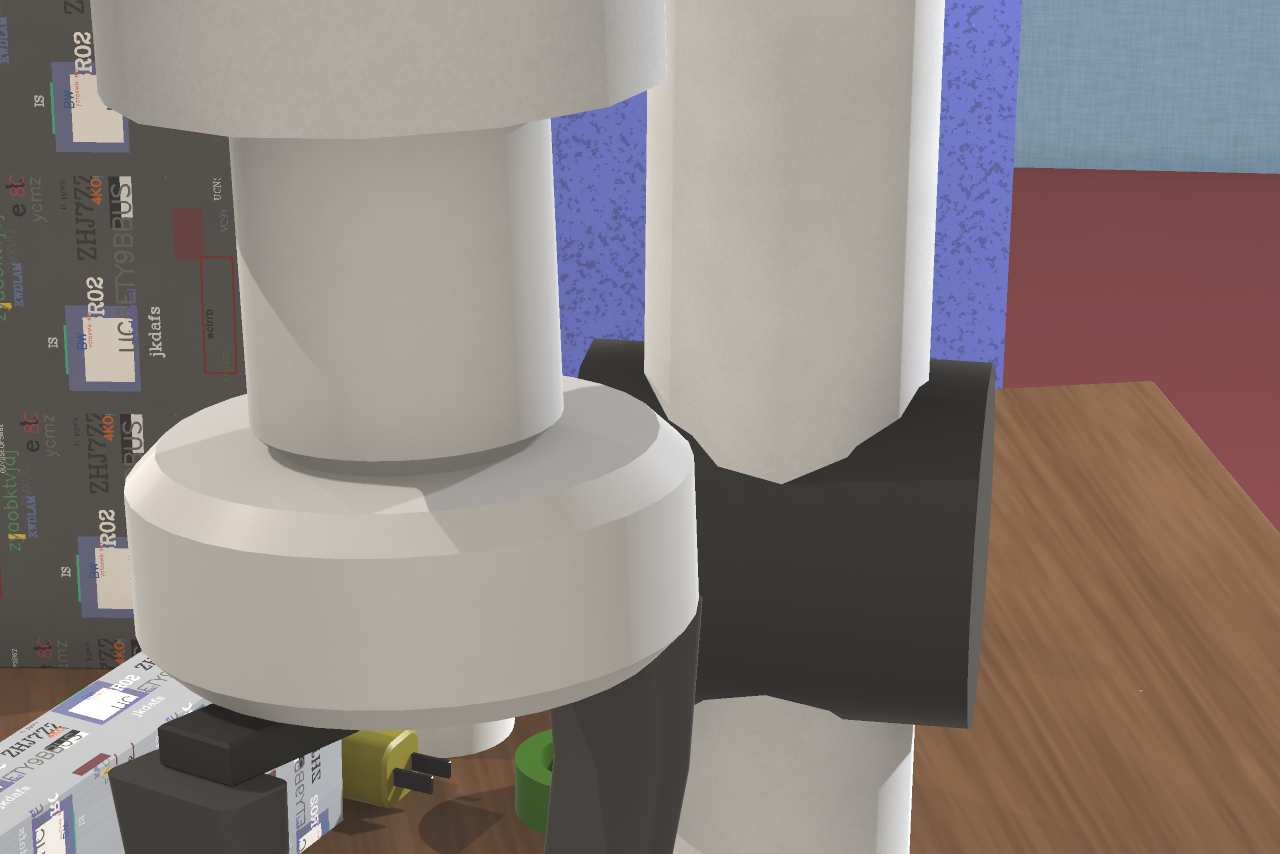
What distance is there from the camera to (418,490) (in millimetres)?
456

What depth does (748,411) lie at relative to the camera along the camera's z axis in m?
0.89

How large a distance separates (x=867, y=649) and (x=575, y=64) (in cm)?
47.6

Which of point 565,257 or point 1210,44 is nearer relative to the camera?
point 565,257

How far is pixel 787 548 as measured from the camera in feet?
2.93

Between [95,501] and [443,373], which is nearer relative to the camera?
[443,373]

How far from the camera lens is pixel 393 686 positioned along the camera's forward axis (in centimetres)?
44.9

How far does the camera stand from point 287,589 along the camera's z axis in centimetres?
44.8

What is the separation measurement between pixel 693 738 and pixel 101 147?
40.3cm

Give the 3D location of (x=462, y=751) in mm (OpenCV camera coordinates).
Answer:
(-62, 114, 1245)

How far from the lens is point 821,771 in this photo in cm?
92.7

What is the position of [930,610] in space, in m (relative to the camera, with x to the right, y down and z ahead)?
(0.073, 0.046, 0.890)

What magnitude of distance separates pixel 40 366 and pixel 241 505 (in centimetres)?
82.6

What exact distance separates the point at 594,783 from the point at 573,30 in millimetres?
135

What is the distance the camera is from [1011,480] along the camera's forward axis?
4.865 ft

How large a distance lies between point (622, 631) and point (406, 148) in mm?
69

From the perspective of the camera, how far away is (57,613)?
4.263ft

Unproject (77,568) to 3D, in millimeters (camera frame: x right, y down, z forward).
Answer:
(-205, 52, 1292)

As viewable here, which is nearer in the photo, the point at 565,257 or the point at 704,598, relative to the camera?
the point at 704,598

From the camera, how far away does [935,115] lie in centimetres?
88.6

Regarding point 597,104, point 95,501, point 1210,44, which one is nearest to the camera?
point 597,104

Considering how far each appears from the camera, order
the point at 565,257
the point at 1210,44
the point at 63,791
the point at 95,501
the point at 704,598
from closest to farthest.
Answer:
the point at 704,598, the point at 63,791, the point at 95,501, the point at 565,257, the point at 1210,44

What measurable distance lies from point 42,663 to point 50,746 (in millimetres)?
238
